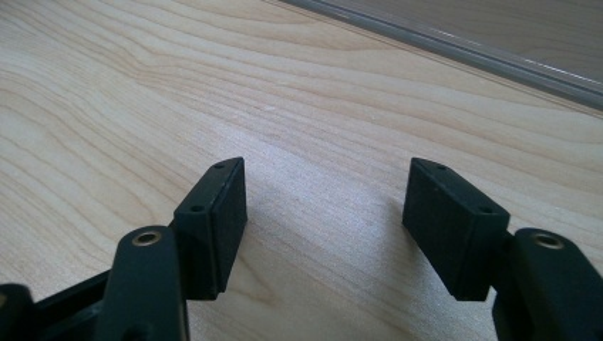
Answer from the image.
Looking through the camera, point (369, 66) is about 0.15 m away.
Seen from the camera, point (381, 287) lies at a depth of 0.10 m.
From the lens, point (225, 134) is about 0.13 m away.
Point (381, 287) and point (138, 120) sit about 0.12 m from each other.
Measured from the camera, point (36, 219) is 0.11 m away.
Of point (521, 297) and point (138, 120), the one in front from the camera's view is point (521, 297).
